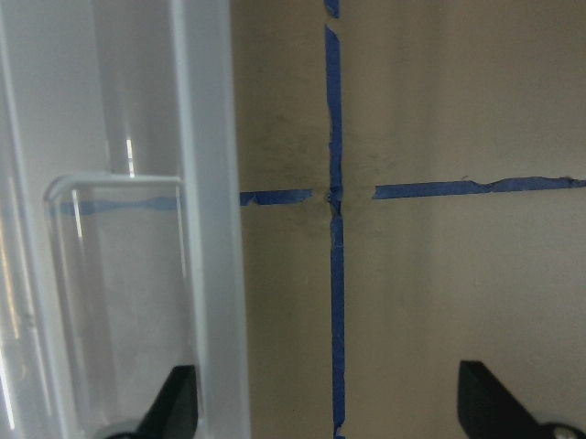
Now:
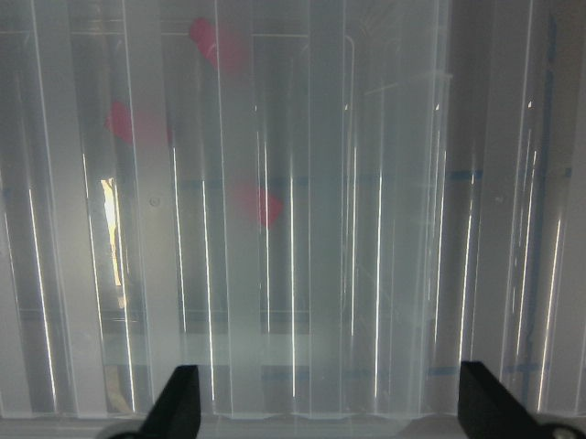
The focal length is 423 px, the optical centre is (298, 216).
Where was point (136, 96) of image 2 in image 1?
out of view
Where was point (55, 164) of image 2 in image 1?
out of view
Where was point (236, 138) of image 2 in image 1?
out of view
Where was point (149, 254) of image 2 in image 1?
out of view
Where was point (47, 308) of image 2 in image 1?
out of view
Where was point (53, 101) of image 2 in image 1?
out of view
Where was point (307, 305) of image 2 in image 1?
out of view
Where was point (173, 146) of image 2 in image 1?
out of view
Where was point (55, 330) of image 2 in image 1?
out of view
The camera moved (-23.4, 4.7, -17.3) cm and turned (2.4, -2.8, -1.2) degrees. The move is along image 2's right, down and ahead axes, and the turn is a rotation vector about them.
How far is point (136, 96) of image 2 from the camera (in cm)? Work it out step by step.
Same point in image 1: out of view, so can't triangulate
Estimated depth ~ 28.3 cm
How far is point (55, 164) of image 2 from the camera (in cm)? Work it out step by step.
Same point in image 1: out of view, so can't triangulate
Estimated depth ~ 28.7 cm
